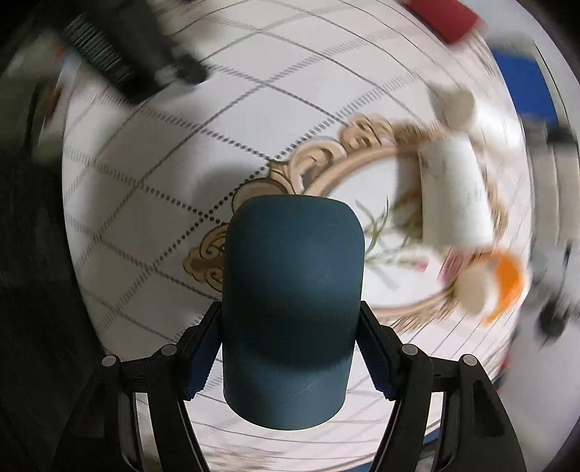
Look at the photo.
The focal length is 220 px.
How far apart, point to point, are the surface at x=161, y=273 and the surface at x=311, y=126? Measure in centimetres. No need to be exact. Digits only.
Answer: 17
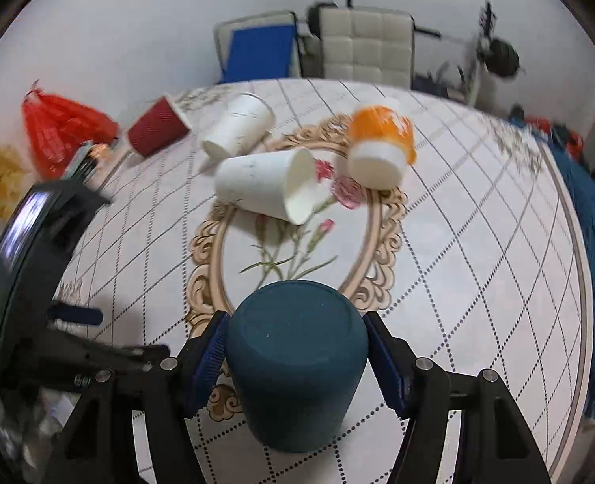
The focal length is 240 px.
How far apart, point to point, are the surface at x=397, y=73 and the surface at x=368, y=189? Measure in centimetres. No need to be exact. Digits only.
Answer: 91
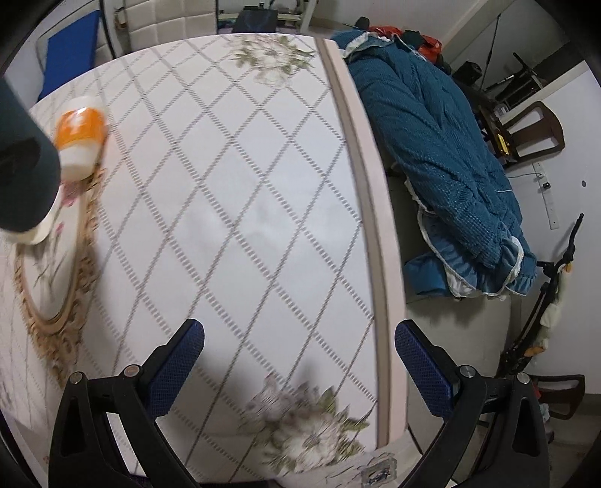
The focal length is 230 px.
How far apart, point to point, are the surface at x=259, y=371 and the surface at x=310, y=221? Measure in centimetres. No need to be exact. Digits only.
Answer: 16
